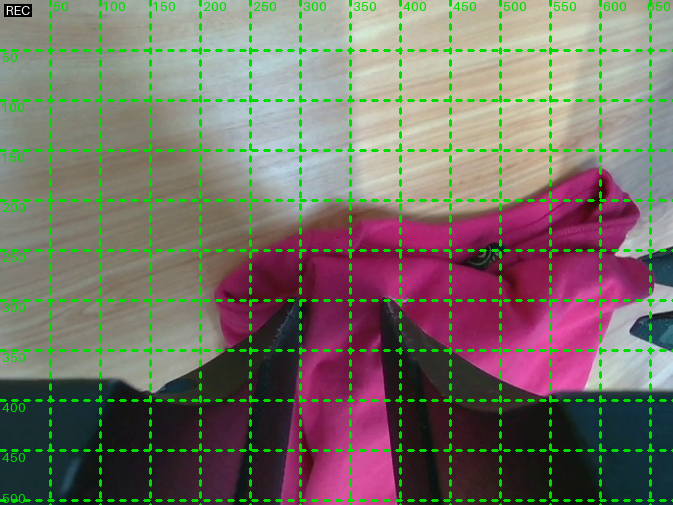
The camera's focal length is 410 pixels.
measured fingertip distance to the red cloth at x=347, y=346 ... 13 mm
